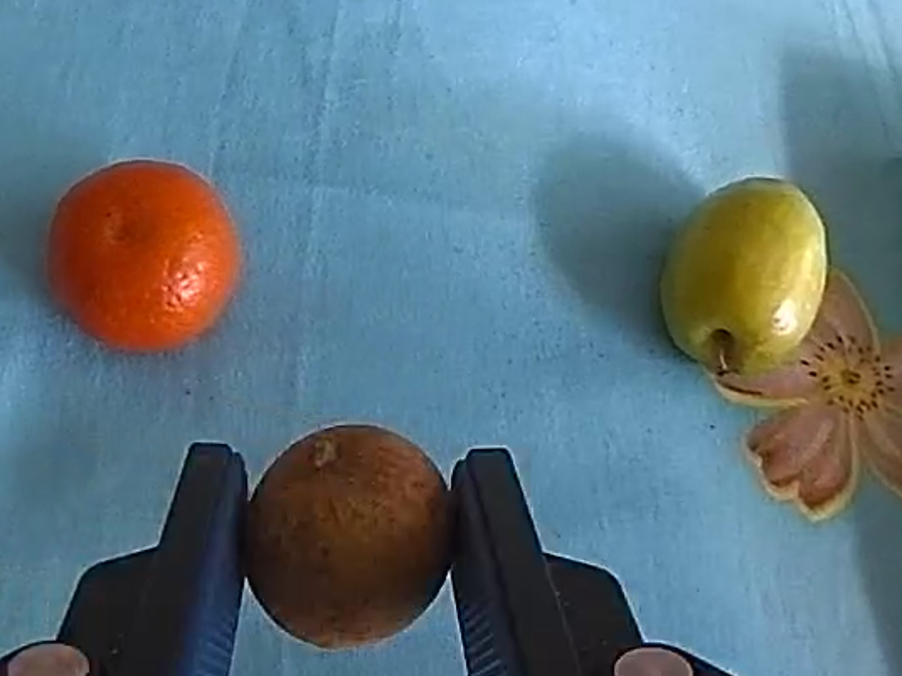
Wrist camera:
Prompt: In a top-to-bottom list of what's in the photo, would the round brownish-green fruit at (350, 508) be placed after the small orange fruit at (145, 251)?
Response: yes

Prompt: Assuming grippers parked at each side edge of the image and the closer one picks things up, will the left gripper pick up the small orange fruit at (145, 251)?
Response: yes

Prompt: For a person standing where the camera is and facing the same way, which hand, right or left, is farther from the small orange fruit at (145, 251)?
Response: right

Prompt: For a loop over y counting down from height-1 in top-left-origin pixel coordinates, which is reached first, the small orange fruit at (145, 251) or the round brownish-green fruit at (350, 508)?
Response: the round brownish-green fruit

Prompt: Suppose we store range-from-camera for the round brownish-green fruit at (350, 508) and the small orange fruit at (145, 251). Which gets the maximum of the two ranges, the round brownish-green fruit at (350, 508) or the small orange fruit at (145, 251)?
Response: the small orange fruit

Prompt: Suppose each object is pasted where the other one was. Is the yellow-green oval fruit at (742, 274) now to the right or left of the round brownish-green fruit at (350, 508)?
Response: left

